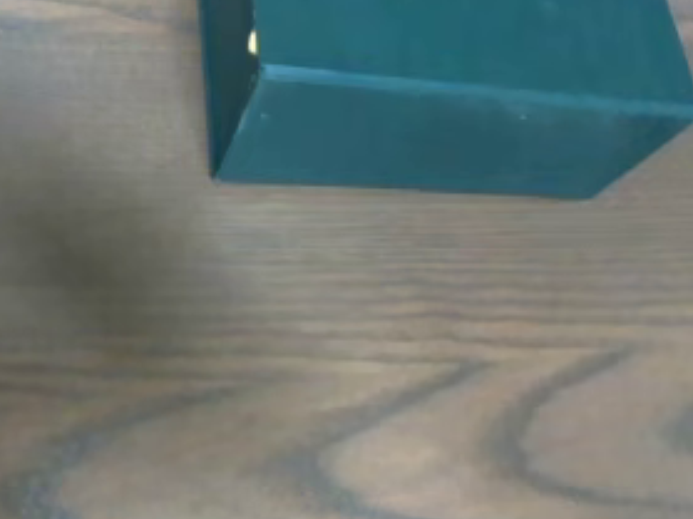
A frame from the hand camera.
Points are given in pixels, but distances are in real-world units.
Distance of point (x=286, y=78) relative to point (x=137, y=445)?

6.0 inches

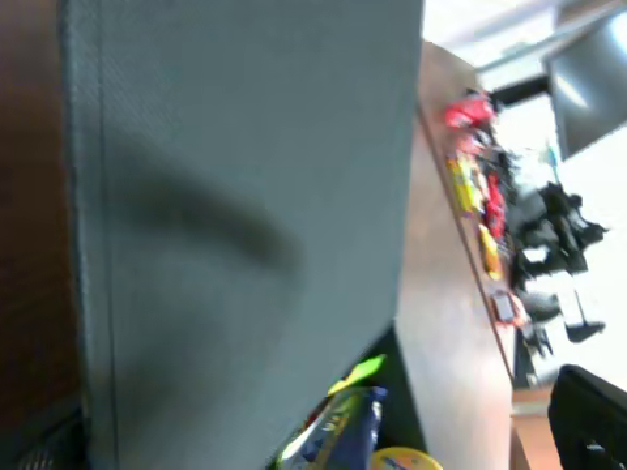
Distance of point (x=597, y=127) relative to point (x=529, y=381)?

96.4 inches

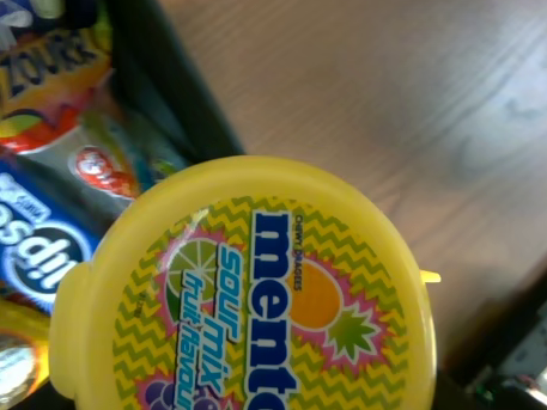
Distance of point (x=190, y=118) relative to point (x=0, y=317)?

4.4 inches

